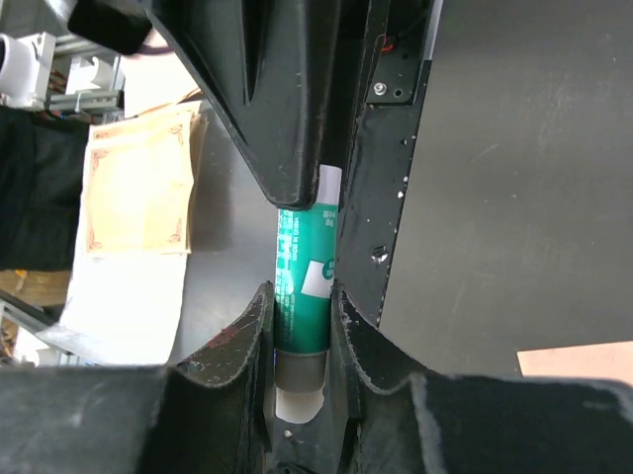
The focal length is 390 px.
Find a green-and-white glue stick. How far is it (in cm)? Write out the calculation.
Pixel: (307, 232)
Opposite edges: (293, 422), (309, 209)
Span in the image = √((309 - 293)² + (422 - 209)²) = 214 px
Real span ≈ 6.9 cm
Distance from the camera = focal length · real span / span in the image = 390 · 6.9 / 214 = 12.6 cm
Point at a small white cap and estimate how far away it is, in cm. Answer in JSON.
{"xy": [298, 409], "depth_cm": 12.4}
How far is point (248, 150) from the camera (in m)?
0.118
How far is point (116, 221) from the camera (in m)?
0.605
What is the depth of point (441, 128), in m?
0.391
